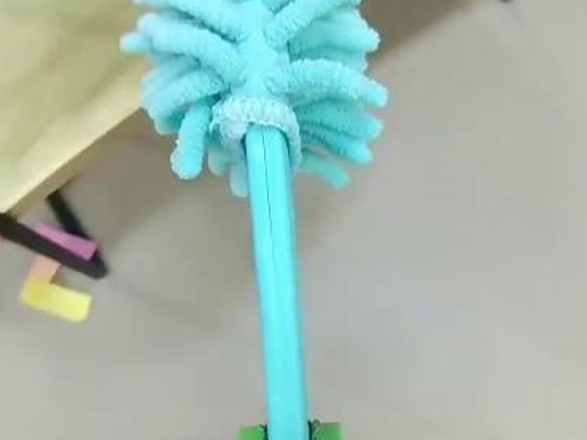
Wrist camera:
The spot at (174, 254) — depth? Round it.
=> It's roughly 40 centimeters from the lens.
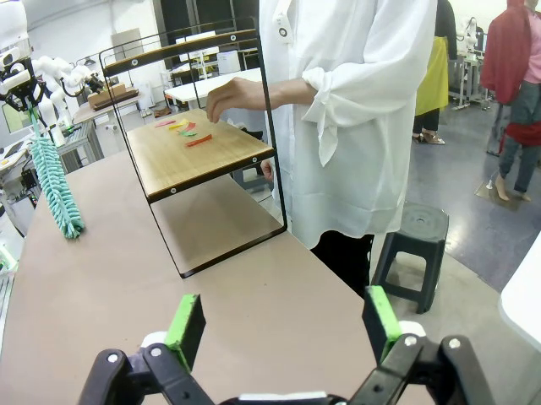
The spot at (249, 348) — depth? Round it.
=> It's roughly 36 centimeters from the lens.
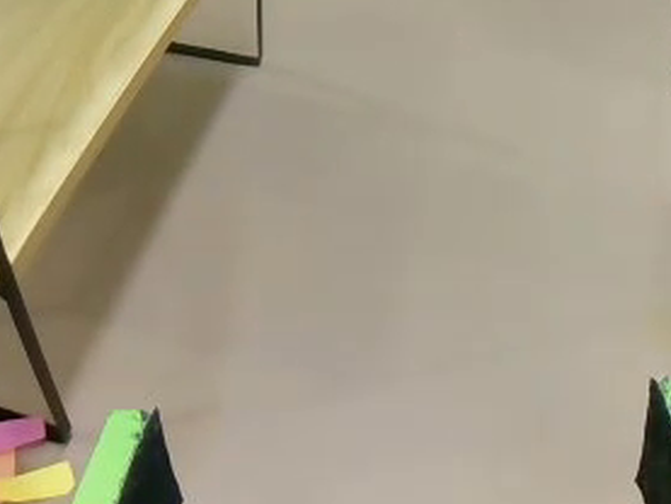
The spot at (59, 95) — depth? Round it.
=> It's roughly 50 centimeters from the lens.
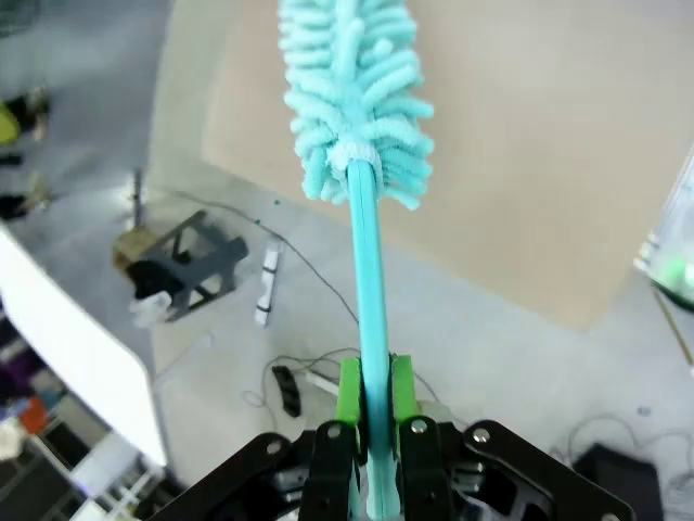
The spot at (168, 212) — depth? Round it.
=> It's roughly 190 centimeters from the lens.
